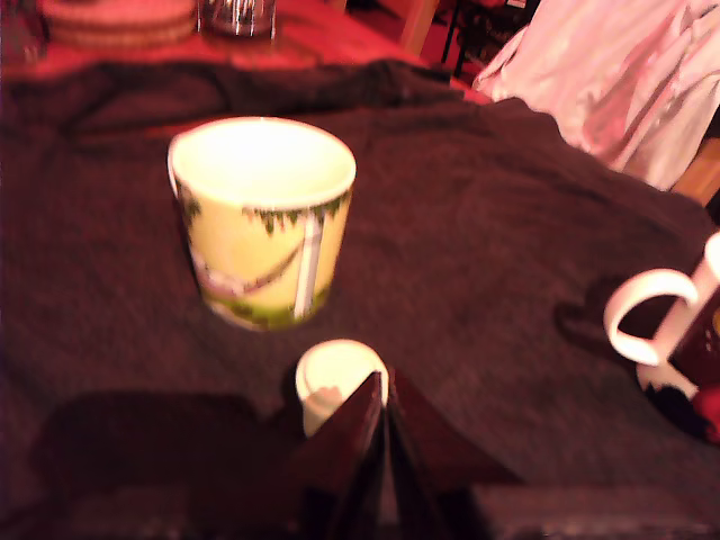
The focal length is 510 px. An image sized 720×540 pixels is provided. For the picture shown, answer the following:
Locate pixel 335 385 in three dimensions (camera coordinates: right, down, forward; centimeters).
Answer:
(-1.0, 4.1, 19.0)

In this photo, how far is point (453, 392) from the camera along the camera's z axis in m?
0.244

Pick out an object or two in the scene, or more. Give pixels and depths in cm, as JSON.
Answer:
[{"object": "cream capsule", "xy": [338, 377], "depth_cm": 19.3}]

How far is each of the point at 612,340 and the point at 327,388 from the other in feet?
0.489

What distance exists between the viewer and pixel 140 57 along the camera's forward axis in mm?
501

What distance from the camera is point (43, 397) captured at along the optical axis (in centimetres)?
21.2

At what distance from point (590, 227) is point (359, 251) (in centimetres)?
17.6

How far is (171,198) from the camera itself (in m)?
0.331

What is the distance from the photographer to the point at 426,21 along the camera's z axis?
819 millimetres

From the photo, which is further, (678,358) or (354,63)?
(354,63)

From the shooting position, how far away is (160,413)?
215mm

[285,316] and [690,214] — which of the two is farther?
[690,214]

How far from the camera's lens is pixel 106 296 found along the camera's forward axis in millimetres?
259

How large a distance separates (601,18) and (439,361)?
55.3cm

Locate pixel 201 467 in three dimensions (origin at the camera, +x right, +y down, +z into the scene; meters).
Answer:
(-0.063, 0.076, 0.200)

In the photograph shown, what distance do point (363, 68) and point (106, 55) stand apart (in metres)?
0.250

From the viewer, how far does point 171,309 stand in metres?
0.259

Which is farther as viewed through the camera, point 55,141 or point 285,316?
point 55,141
